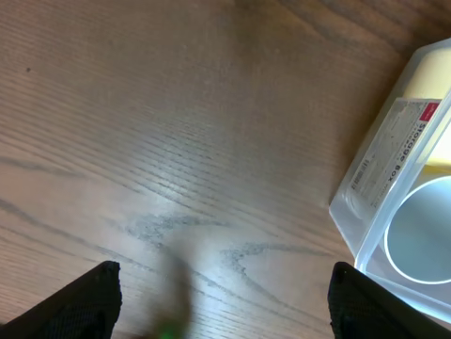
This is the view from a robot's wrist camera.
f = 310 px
Operator: What forward distance along the tool axis separates the fingertips from the container located at <368, 179>? Tell me briefly.
Robot: Close to 5.5 inches.
Operator: Say whether the arm needs to shift left or right to align with the container located at <368, 179>. Tell me briefly.
Robot: That's right.
